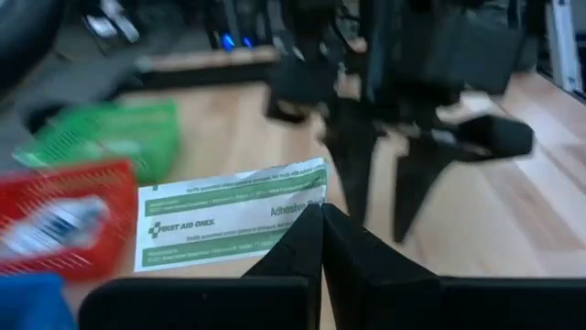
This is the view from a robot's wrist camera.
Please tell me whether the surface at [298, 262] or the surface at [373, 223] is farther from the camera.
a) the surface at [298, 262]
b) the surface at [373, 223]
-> b)
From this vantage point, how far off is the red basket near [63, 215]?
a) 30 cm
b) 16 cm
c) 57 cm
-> a)
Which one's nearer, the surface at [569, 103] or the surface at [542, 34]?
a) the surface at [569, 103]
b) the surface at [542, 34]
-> a)
